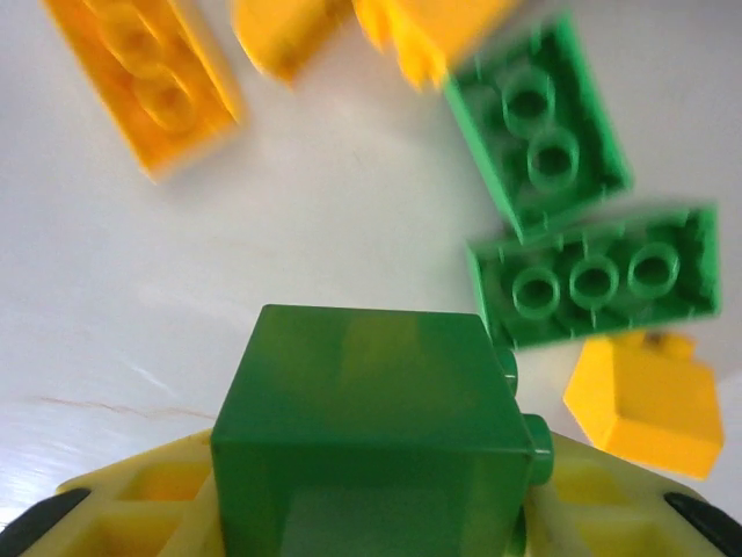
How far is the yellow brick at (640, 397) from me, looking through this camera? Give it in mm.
About 129 millimeters.
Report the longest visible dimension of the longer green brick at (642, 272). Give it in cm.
About 6.4 centimeters.
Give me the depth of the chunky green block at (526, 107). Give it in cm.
About 11.8 centimeters.
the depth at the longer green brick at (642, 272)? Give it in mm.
About 128 millimeters.
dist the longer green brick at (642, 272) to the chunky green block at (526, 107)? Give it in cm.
About 5.7 centimeters.
